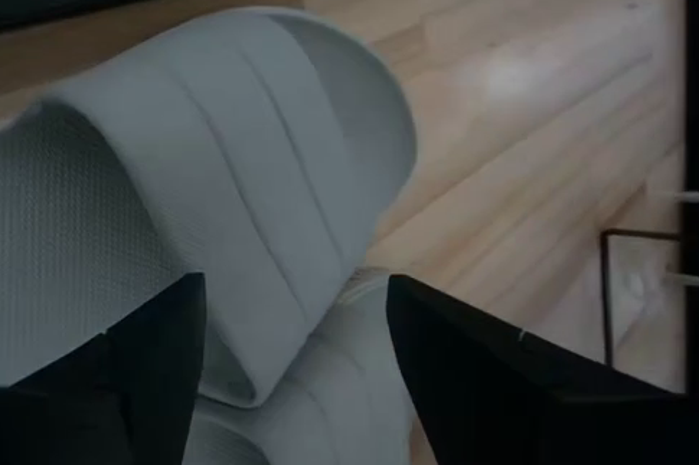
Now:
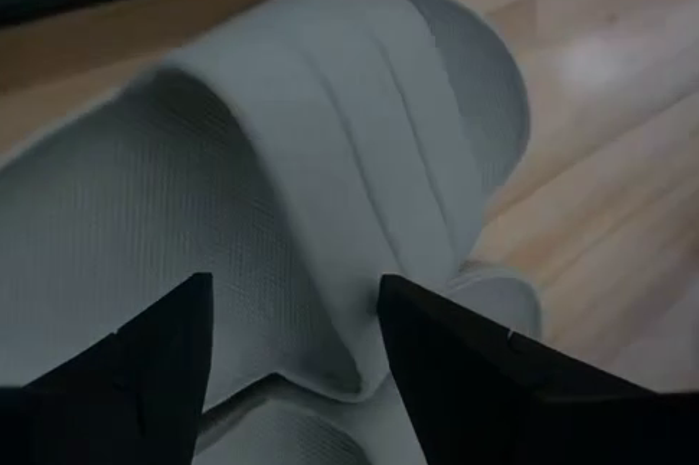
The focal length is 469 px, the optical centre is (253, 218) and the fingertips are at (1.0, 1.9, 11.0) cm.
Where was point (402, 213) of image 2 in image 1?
[291, 230]
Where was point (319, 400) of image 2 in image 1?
[221, 408]
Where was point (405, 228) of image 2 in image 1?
[295, 243]
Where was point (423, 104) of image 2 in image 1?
[306, 129]
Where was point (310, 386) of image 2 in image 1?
[212, 394]
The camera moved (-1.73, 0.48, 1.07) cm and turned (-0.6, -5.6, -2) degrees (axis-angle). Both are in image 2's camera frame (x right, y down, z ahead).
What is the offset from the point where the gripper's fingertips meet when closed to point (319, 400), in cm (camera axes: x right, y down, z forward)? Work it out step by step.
Match in image 1: (221, 408)
Lens distortion: small
Corrected for the turn = (221, 408) rotated by (0.6, 5.6, 2) degrees = (260, 401)
Shift in x = 260 - 319 = -59 px
Pixels from centre = 260 - 253 = 7 px
Depth = (focal length · move right - pixels from centre · move ahead) / shift = (469 · (-1.73) - 7 · 1.07) / (-59) = (-811.37 - 7.49) / (-59) = -818.86 / (-59) = 13.9 cm
Right of the camera = (x - centre x) · depth / focal length = (319 - 253) · 13.9 / 469 = 2.0 cm
Down from the camera = (y - centre y) · depth / focal length = (400 - 218) · 13.9 / 469 = 5.4 cm
From the fingertips = (right, down, depth) - fingertips = (2.0, 5.4, 13.9) - (1.0, 1.9, 11.0) = (1.0, 3.5, 2.9) cm
Between the fingers? no
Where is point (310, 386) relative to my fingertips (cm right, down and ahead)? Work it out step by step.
Match in image 1: (212, 394)
Lens distortion: small
Corrected for the turn = (212, 394) rotated by (0.6, 5.6, 2) degrees = (252, 387)
Shift in x = 252 - 310 = -58 px
Pixels from centre = 252 - 253 = -1 px
Depth = (focal length · move right - pixels from centre · move ahead) / shift = (469 · (-1.73) - (-1) · 1.07) / (-58) = (-811.37 - (-1.07)) / (-58) = -810.3 / (-58) = 14.0 cm
Right of the camera = (x - centre x) · depth / focal length = (310 - 253) · 14.0 / 469 = 1.7 cm
Down from the camera = (y - centre y) · depth / focal length = (386 - 218) · 14.0 / 469 = 5.0 cm
From the fingertips = (right, down, depth) - fingertips = (1.7, 5.0, 14.0) - (1.0, 1.9, 11.0) = (0.7, 3.1, 3.0) cm
Between the fingers? no
